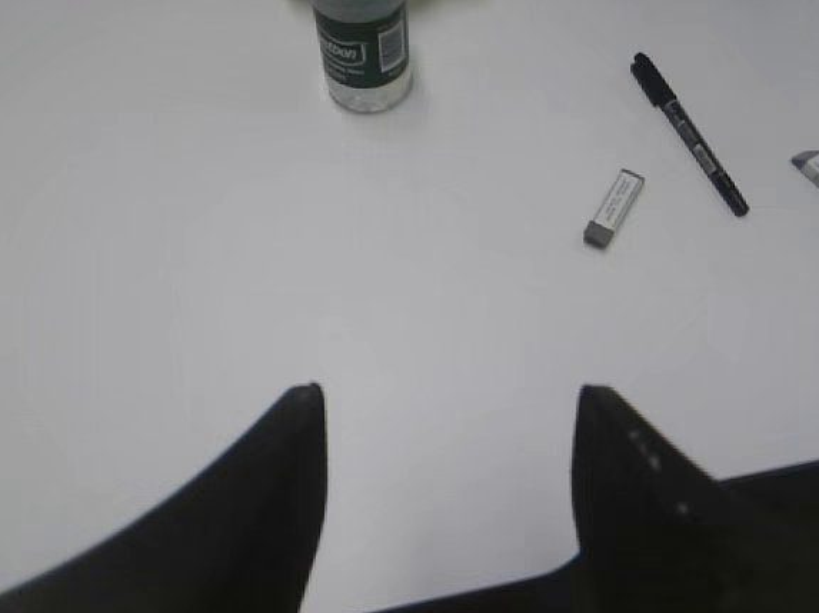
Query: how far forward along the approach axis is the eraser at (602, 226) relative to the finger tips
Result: Approximately 11.5 inches.
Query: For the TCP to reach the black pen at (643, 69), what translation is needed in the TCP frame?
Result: 5.5 inches to the right, 0.5 inches up, 15.7 inches forward.
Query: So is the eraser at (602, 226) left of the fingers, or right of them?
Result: Right.
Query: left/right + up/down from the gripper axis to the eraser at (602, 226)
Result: 3.8 inches to the right, 2.6 inches down.
